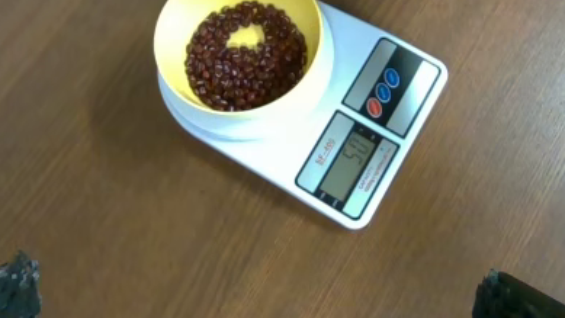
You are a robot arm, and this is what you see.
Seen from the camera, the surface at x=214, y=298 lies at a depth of 36.2 centimetres.
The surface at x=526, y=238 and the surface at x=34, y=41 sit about 45.8 centimetres from each other.
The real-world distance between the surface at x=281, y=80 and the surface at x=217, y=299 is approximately 17.2 centimetres.
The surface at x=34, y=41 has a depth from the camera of 43.6 centimetres.
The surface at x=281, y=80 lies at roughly 35.4 centimetres from the camera.
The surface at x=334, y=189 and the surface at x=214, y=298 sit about 12.3 centimetres from each other.
